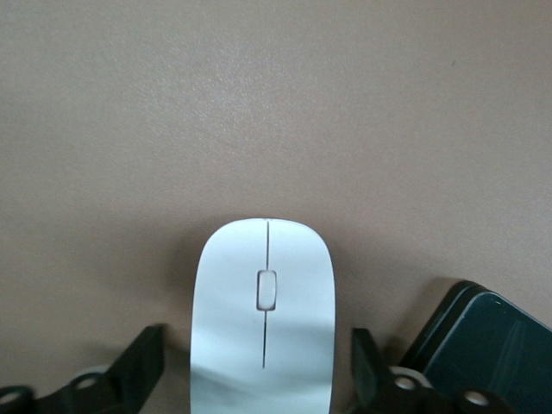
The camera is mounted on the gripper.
Question: Point to a white mouse, then give the depth in centimetres.
Answer: (263, 315), 13 cm

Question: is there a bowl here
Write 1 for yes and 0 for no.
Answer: 0

